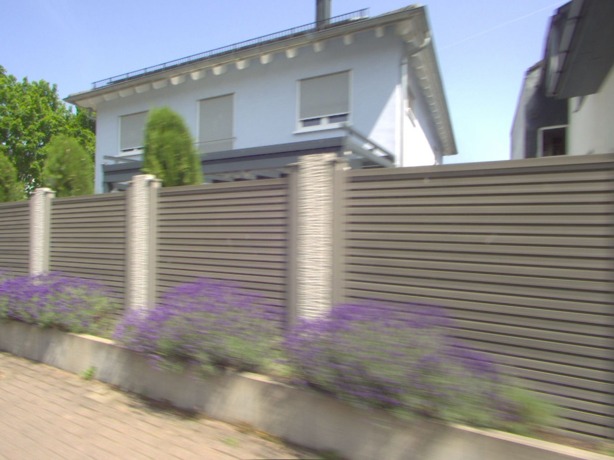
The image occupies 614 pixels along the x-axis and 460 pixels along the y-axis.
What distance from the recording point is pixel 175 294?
3.95 m

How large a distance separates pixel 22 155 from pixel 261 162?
22364mm

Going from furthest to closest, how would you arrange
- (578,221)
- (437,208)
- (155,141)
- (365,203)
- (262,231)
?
1. (155,141)
2. (262,231)
3. (365,203)
4. (437,208)
5. (578,221)

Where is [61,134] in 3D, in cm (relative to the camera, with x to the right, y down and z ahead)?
(-394, -147, 584)

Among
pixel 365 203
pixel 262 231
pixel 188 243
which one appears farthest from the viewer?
pixel 188 243

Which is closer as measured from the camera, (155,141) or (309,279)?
(309,279)

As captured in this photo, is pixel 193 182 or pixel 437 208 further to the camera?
pixel 193 182

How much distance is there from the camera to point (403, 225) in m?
3.01

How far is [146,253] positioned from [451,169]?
3362 mm

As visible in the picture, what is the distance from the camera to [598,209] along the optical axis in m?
2.47

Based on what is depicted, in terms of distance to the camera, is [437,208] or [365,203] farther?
[365,203]

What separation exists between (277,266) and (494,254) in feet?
5.85

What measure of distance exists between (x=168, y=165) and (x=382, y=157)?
12.4 ft

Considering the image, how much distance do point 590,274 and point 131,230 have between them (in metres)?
4.40

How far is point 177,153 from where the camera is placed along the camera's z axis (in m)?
4.70

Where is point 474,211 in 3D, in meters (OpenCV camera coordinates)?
(1.19, -0.13, 2.78)

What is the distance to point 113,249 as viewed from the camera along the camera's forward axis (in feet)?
15.3

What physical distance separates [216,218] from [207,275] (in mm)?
591

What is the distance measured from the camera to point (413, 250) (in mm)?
2953

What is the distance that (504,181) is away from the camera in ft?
8.84

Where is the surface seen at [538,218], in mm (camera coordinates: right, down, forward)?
(1529, -73, 2595)

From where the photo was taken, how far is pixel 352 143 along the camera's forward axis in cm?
531

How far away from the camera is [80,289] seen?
433 cm
